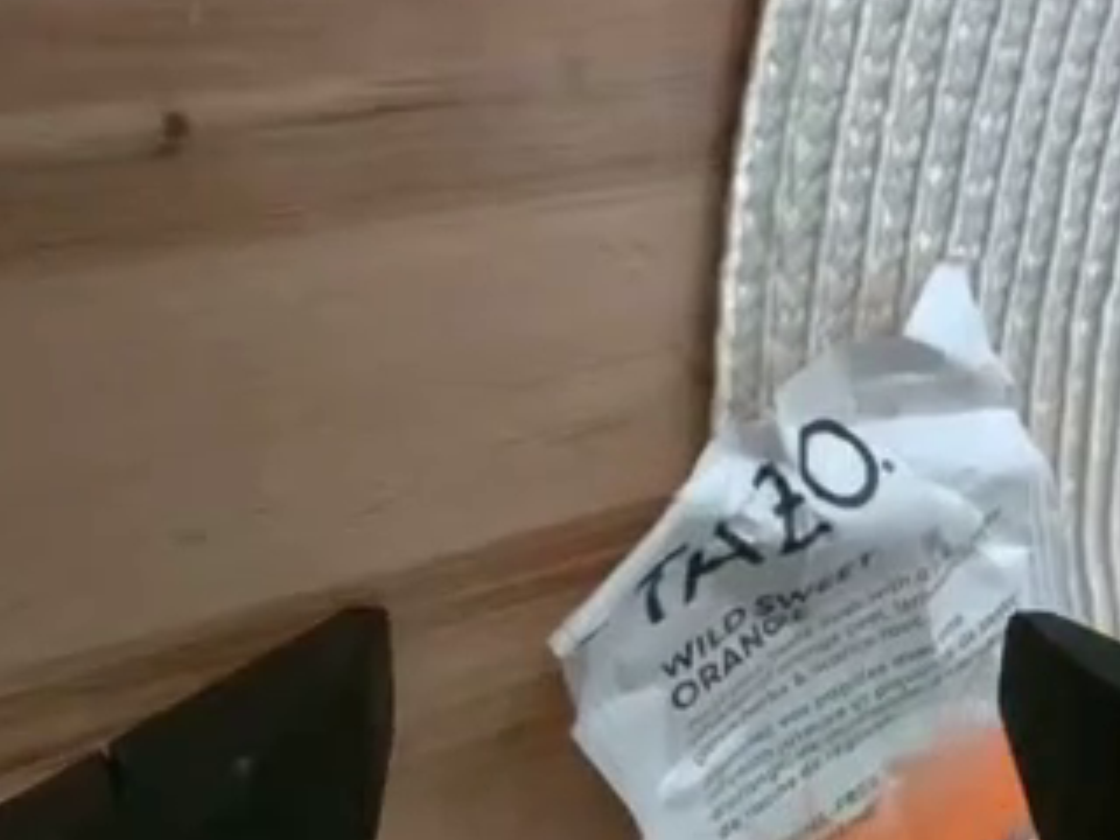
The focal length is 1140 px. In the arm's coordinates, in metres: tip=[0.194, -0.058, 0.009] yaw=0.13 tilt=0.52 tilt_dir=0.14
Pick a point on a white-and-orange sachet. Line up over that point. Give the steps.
White-and-orange sachet: pixel (803, 691)
Spot straight below the gripper: (687, 644)
Gap right in the image ≈ 0.014 m
Gap up in the image ≈ -0.009 m
Image right, in the arm's axes = (cos(yaw), sin(yaw)) = (cos(0.13), sin(0.13)) = (0.992, 0.130)
Image up, in the arm's axes = (-sin(yaw), cos(yaw)) = (-0.130, 0.992)
Move = gap right * image right + gap up * image up = 0.014 * (0.992, 0.130) + (-0.009) * (-0.130, 0.992) = (0.015, -0.007) m
New position = tip + move = (0.194, -0.058) + (0.015, -0.007) = (0.209, -0.065) m
Distance to move = sqrt(0.015^2 + (-0.007)^2) = 0.017 m
Lined up before moving (within 0.02 m)? 0.017 < 0.02, so yes
